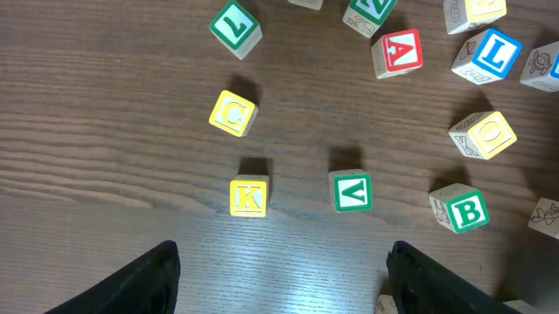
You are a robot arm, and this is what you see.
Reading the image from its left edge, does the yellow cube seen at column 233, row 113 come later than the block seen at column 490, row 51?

no

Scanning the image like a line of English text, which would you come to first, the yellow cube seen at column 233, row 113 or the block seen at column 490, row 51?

the yellow cube

